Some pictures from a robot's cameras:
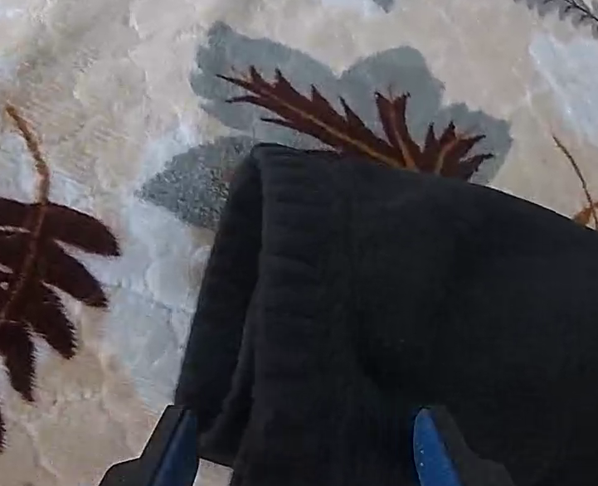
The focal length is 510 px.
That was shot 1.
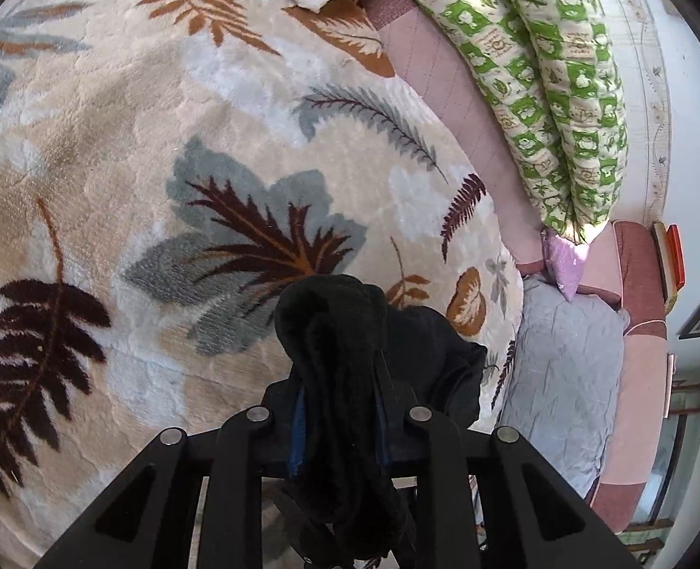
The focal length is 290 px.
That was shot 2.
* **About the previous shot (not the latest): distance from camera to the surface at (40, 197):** 16 centimeters
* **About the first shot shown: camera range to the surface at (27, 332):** 14 centimeters
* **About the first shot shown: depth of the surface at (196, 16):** 20 centimeters
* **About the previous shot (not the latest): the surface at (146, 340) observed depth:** 16 centimeters
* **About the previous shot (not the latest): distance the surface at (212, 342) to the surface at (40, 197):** 8 centimeters
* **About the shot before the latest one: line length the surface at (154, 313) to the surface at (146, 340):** 1 centimeter
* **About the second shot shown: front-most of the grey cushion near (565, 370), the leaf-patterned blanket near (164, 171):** the leaf-patterned blanket
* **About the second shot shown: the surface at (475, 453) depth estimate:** 7 centimeters
